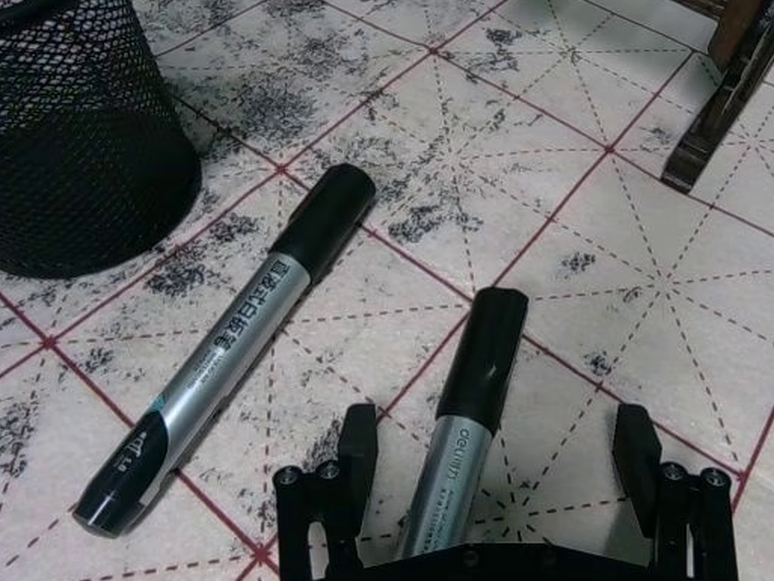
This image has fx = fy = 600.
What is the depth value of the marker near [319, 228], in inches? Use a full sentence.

The camera is separated from the marker near [319, 228] by 8.1 inches.

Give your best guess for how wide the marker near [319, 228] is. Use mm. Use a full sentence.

The real width of the marker near [319, 228] is roughly 15 millimeters.

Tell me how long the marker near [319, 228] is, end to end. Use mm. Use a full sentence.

From one end to the other, the marker near [319, 228] is roughly 135 millimeters.

